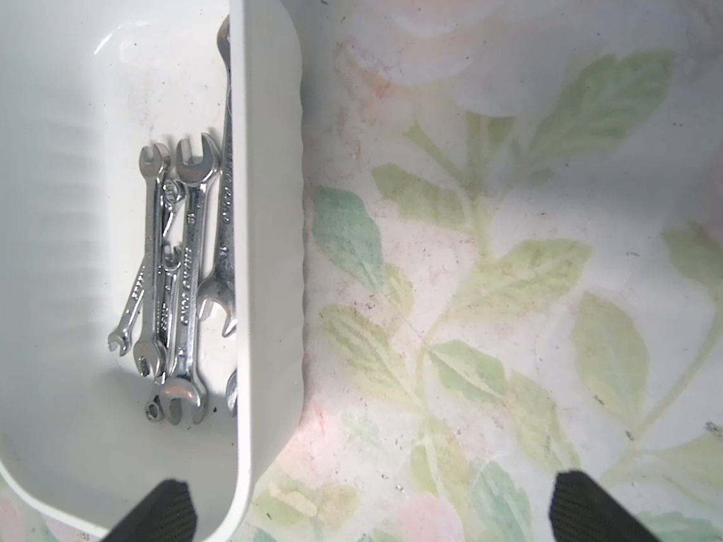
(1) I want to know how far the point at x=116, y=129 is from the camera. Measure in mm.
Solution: Estimated at 246 millimetres.
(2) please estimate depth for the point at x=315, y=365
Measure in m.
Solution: The camera is 0.222 metres from the point at x=315, y=365.
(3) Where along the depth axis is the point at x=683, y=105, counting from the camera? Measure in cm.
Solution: It's 15.4 centimetres away.
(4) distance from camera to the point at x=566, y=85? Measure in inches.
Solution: Depth: 6.5 inches.
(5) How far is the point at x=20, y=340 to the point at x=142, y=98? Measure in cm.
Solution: 13.8 centimetres
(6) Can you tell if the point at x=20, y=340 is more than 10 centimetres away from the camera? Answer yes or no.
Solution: yes
